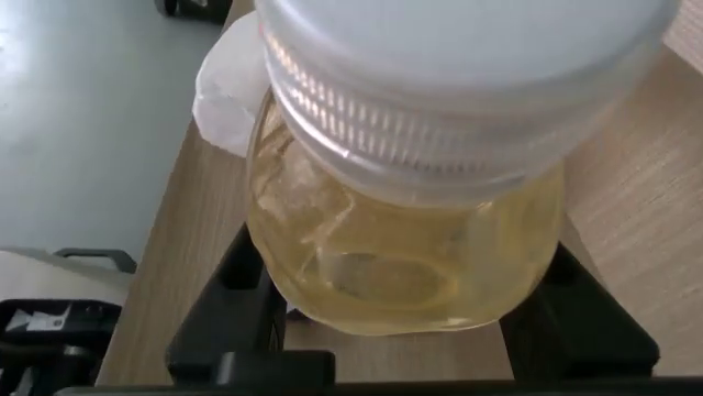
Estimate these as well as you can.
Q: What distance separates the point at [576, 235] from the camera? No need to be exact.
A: The point at [576, 235] is at a depth of 35 centimetres.
